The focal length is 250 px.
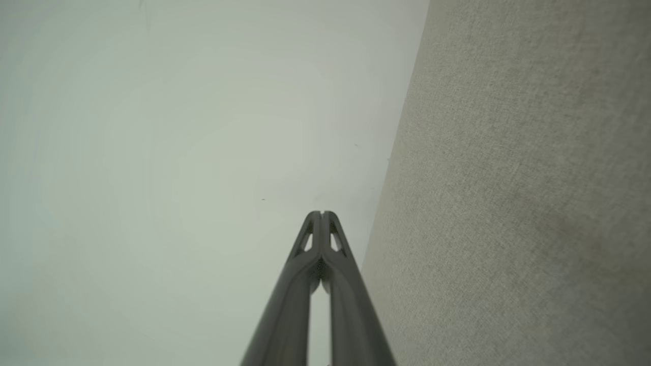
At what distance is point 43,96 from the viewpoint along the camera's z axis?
1.456 ft

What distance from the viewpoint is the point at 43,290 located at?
0.56 meters
